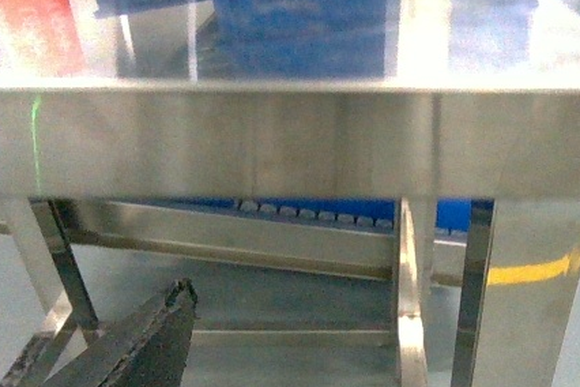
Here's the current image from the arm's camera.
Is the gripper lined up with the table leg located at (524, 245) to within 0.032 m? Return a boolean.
false
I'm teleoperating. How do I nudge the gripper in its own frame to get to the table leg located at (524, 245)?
right: 0.051 m, down: 0.056 m, forward: 0.087 m
